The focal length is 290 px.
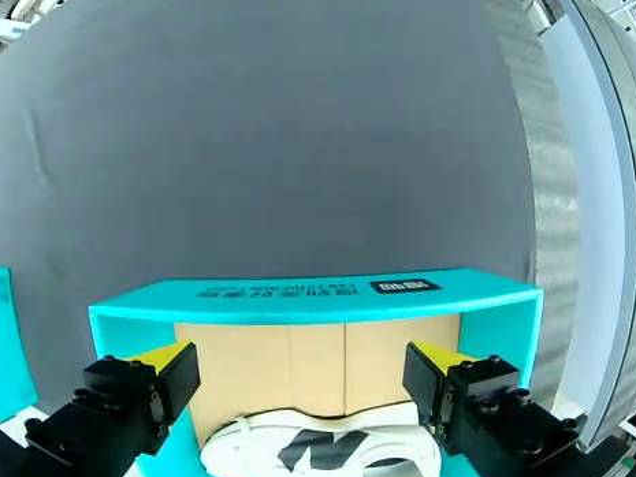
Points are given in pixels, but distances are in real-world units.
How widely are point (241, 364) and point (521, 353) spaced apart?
300 millimetres

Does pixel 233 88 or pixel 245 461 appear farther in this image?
pixel 233 88

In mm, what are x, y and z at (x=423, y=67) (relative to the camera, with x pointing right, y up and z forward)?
(141, 223, 314)

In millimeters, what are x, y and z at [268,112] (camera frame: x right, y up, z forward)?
(-57, 148, 313)

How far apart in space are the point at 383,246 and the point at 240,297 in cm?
16.8

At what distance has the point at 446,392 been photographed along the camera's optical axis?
2.89 inches

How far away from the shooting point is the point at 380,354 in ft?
1.028

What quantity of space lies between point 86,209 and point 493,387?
0.461 m

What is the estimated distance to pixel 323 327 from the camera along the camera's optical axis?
0.313 m

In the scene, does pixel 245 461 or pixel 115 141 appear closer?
pixel 245 461

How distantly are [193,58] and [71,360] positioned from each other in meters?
0.514

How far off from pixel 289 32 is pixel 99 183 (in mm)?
334

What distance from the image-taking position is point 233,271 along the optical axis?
31.6 cm

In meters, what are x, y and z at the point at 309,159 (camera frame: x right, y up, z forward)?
(-0.009, 0.089, 0.315)

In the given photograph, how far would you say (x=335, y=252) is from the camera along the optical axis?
0.316 m

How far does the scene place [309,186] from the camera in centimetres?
31.5

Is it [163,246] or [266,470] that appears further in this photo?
[163,246]

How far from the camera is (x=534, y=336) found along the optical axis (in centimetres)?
18.0

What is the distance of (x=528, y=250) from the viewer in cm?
31.8

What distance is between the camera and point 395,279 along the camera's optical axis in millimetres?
281

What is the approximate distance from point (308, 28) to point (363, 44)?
0.077 metres
